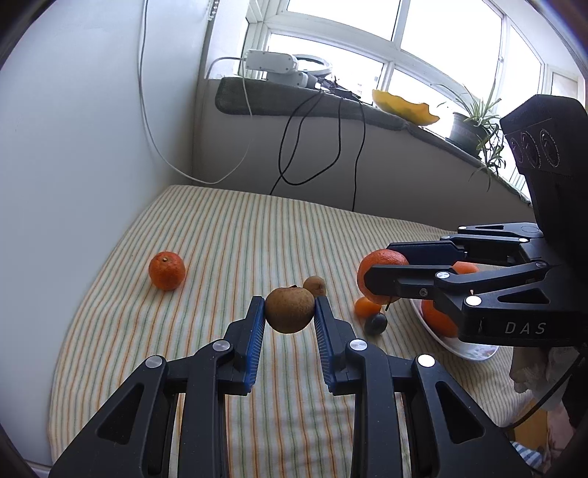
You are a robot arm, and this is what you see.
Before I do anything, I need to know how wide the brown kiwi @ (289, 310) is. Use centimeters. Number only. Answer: 2.5
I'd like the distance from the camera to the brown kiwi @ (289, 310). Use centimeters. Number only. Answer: 10.6
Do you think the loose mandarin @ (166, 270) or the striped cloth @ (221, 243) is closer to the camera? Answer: loose mandarin
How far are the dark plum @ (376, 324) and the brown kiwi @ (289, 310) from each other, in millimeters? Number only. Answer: 130
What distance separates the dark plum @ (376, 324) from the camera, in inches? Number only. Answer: 7.7
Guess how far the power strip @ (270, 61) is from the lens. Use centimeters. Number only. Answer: 36.9
